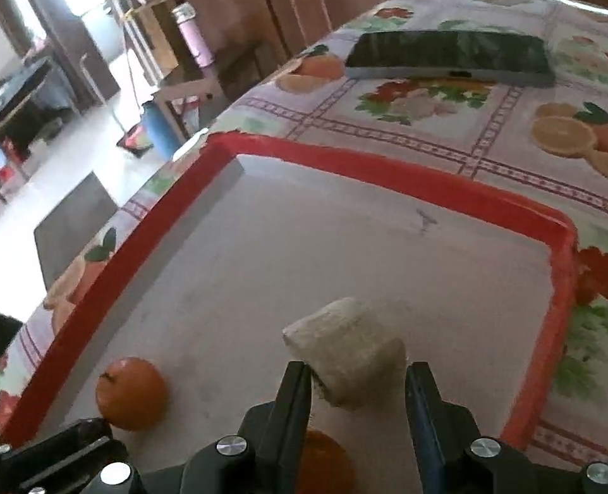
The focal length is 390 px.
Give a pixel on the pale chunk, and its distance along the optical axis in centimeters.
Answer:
(347, 350), 11.2 centimeters

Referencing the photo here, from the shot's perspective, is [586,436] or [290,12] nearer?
[586,436]

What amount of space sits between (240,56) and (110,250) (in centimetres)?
118.8

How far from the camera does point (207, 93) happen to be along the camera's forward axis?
1225mm

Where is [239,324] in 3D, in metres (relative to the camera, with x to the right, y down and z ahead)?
(-0.030, 0.035, 0.176)

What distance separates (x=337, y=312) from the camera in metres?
0.12

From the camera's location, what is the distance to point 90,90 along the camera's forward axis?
298.1 centimetres

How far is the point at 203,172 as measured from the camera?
0.742 feet

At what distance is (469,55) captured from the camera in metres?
0.25

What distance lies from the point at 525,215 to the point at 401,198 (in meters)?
0.06

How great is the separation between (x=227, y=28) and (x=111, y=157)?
130.4 cm

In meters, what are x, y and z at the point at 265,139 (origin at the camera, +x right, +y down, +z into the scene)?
(-0.022, -0.060, 0.213)

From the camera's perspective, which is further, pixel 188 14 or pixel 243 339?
pixel 188 14

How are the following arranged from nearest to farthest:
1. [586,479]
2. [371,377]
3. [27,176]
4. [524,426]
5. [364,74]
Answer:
[586,479] → [524,426] → [371,377] → [364,74] → [27,176]

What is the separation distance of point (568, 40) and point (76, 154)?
3014mm

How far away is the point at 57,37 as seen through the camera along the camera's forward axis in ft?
8.14

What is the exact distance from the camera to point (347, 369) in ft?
0.36

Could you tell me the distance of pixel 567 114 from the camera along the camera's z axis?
0.655ft
